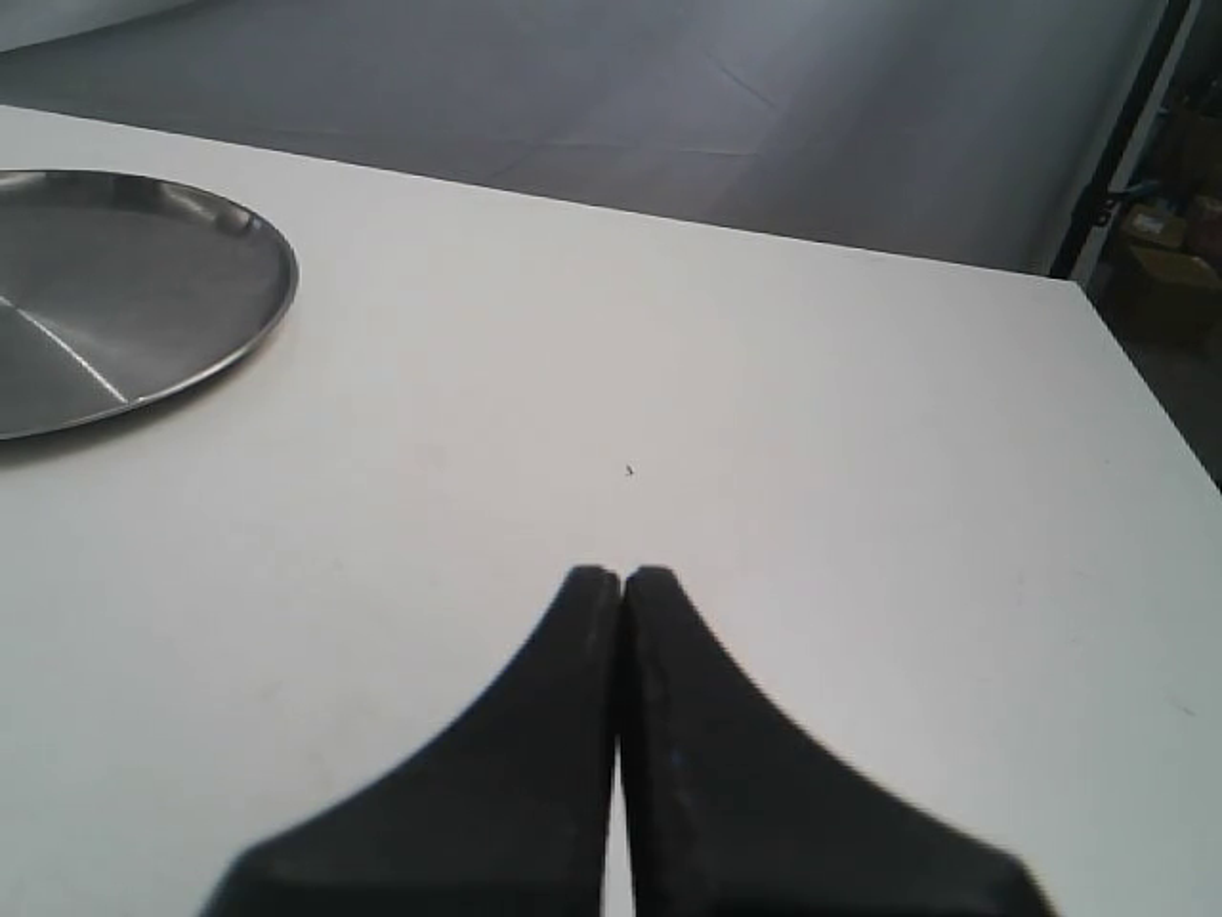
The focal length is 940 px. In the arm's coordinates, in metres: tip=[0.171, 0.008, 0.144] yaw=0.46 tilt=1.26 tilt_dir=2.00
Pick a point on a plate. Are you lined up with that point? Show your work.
Plate: at (115, 287)
Spot straight below the gripper: below the image
Error right in the image ≈ -0.222 m
Error up in the image ≈ 0.335 m
Image right, in the arm's axes = (cos(yaw), sin(yaw)) = (cos(0.46), sin(0.46)) = (0.896, 0.444)
Image up, in the arm's axes = (-sin(yaw), cos(yaw)) = (-0.444, 0.896)
Move = error right · image right + error up · image up = -0.222 · (0.896, 0.444) + 0.335 · (-0.444, 0.896) = (-0.348, 0.202) m
New position = tip + move = (0.171, 0.008) + (-0.348, 0.202) = (-0.177, 0.210) m
Distance to move = √((-0.348)² + 0.202²) = 0.402 m
Lined up (within 0.02 m)? 0.402 ≥ 0.02, so no
